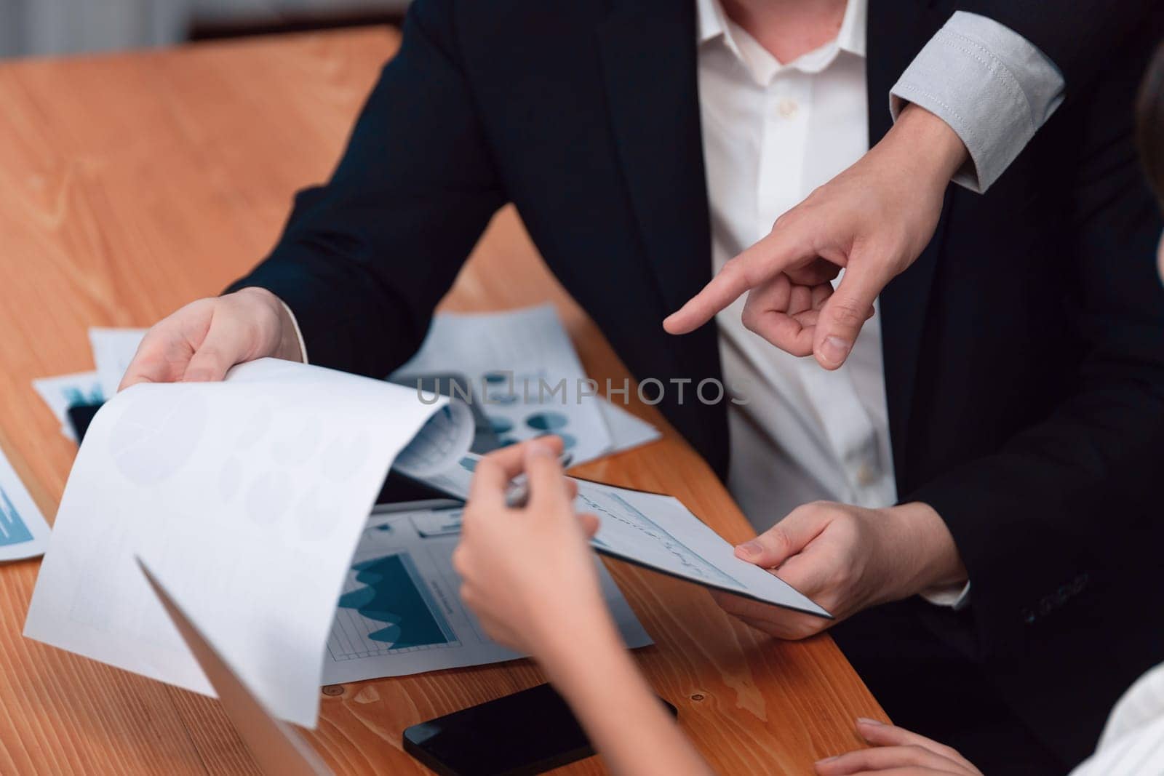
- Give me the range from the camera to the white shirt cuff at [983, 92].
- 129 cm
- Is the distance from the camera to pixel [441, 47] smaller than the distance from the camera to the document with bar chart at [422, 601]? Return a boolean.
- False
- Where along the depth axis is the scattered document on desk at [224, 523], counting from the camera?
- 108 cm
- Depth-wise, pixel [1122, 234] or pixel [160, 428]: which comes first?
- Pixel [160, 428]
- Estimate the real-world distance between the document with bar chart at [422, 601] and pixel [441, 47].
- 50 cm
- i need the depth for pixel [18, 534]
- 127 cm
